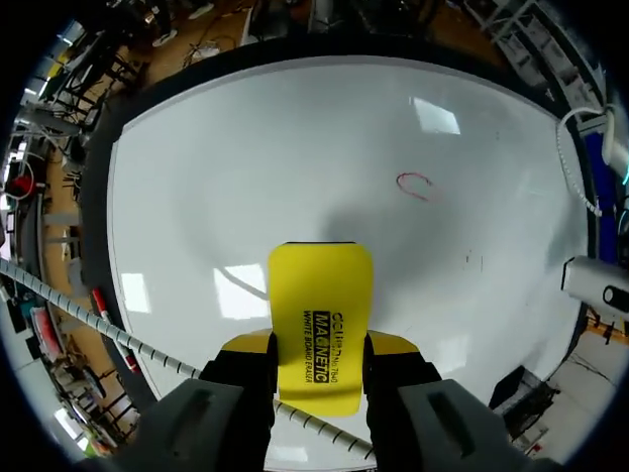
<question>camera distance: the surface at (x=400, y=92) less than the eraser at (x=320, y=306)? True or false?</question>
<answer>False</answer>
<question>How far is the surface at (x=381, y=237) to the surface at (x=400, y=92)? Give it in cm. Round it.</question>
<answer>15 cm</answer>
<question>How far away from the viewer does the surface at (x=297, y=218) sit? Give it in cm. Round it.</question>
<answer>18 cm</answer>
